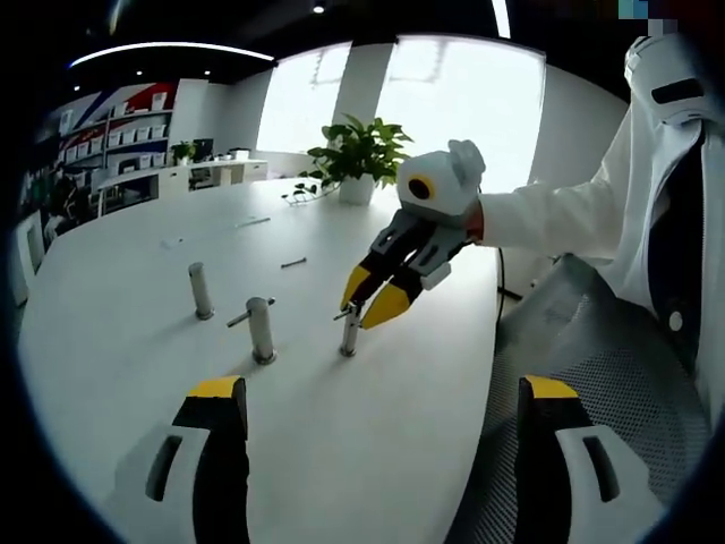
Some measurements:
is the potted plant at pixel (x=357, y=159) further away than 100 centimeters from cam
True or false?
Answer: false
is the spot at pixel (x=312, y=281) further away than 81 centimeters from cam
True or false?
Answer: false
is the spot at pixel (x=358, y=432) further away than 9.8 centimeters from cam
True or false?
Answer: true
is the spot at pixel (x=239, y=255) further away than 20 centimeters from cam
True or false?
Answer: true
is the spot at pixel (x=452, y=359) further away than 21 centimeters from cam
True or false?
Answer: true
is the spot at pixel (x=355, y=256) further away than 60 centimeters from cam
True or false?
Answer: false
